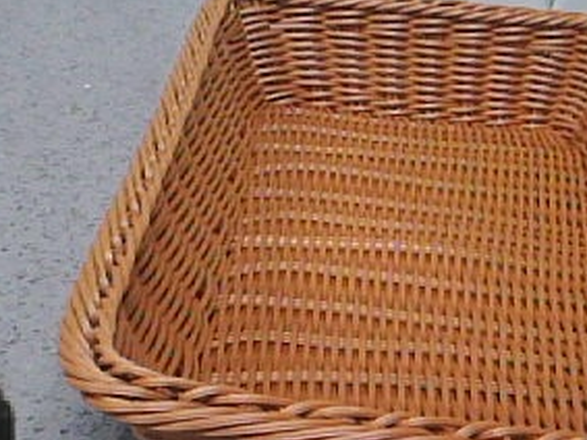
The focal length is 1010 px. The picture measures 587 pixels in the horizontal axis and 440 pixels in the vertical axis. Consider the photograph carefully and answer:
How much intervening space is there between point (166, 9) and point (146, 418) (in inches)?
18.43

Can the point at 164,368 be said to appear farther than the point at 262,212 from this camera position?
No

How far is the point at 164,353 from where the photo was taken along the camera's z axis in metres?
0.34

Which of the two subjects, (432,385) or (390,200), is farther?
(390,200)

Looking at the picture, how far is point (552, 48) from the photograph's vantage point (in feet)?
1.77

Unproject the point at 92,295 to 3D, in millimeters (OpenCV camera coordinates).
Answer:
(-59, 22, 302)

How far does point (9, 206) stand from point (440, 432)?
0.868 ft

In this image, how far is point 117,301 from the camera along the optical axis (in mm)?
304

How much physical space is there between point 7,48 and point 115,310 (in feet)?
1.16

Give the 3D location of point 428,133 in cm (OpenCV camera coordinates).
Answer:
(7.2, -4.6, 53.7)

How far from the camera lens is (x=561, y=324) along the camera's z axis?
40.2 centimetres

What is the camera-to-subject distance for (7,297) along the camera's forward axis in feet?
1.33

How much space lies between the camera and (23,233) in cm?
44.6

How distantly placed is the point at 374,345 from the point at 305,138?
170mm

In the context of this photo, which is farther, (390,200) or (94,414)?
(390,200)

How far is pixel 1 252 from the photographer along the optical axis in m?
0.43

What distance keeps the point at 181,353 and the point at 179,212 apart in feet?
0.20

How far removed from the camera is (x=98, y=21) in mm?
658

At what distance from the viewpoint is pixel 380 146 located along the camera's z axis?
522mm

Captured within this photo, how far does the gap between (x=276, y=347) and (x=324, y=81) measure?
0.21 m

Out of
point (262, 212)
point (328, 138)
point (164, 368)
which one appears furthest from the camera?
point (328, 138)

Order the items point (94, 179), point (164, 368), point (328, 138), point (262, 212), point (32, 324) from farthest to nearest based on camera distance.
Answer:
point (328, 138) > point (94, 179) > point (262, 212) > point (32, 324) > point (164, 368)

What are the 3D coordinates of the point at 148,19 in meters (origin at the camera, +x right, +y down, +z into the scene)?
(-0.095, -0.131, 0.670)
